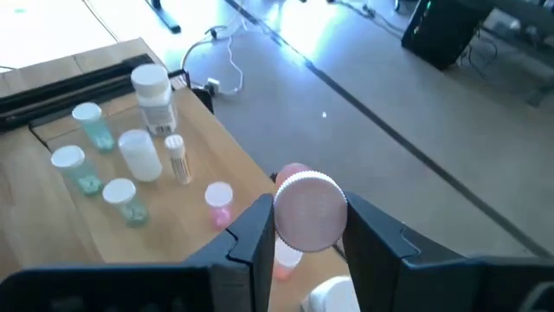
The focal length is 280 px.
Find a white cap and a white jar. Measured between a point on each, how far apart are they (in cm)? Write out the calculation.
White cap: pixel (67, 156), depth: about 27.3 cm
White jar: pixel (149, 74), depth: about 32.3 cm
Gap in the image plane: about 11.1 cm
Depth gap = 32.3 - 27.3 = 5.0 cm
Straight-line distance = sqrt(gap in the image plane^2 + depth gap^2) = sqrt(11.1^2 + 5.0^2) = 12.2 cm
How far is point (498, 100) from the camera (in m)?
2.239
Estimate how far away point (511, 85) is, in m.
2.399
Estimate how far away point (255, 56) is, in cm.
220.6
